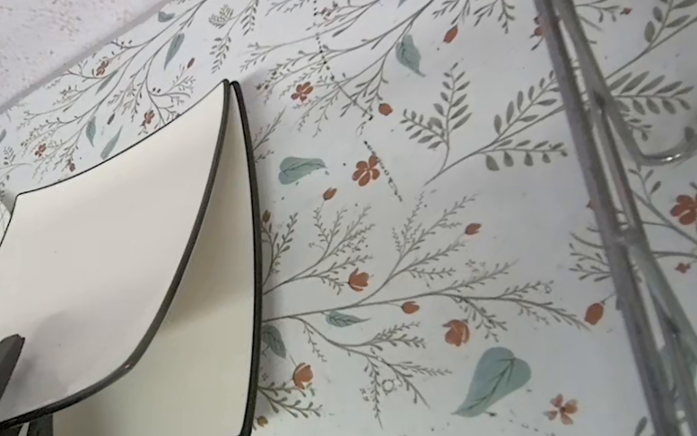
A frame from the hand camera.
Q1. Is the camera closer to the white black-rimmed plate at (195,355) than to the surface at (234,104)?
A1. yes

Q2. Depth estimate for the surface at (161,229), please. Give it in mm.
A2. Around 348 mm.

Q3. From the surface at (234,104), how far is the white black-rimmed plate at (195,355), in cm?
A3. I'd say 15.6 cm.

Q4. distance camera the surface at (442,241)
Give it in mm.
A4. Its depth is about 304 mm.

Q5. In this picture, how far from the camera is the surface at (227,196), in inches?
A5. Its depth is about 14.9 in.

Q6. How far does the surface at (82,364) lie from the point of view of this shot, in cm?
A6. 28.6 cm, roughly.

